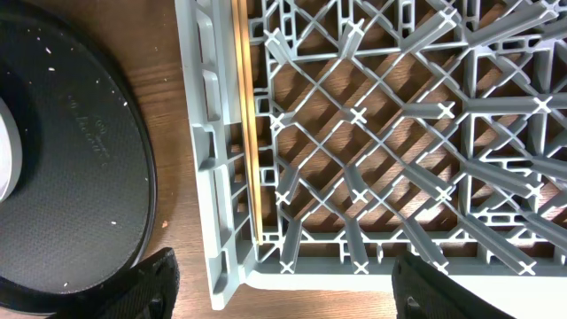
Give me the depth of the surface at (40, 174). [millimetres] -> around 336 mm
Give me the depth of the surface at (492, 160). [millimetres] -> around 250 mm
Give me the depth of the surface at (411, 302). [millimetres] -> around 82 mm
